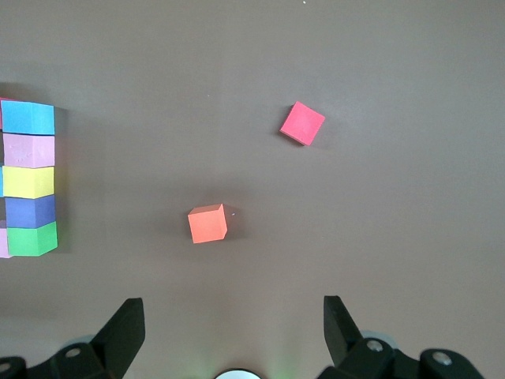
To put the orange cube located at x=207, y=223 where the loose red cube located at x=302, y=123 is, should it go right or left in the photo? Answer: right
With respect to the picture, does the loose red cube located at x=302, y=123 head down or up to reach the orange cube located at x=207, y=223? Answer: down
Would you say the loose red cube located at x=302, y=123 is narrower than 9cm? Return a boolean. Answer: true
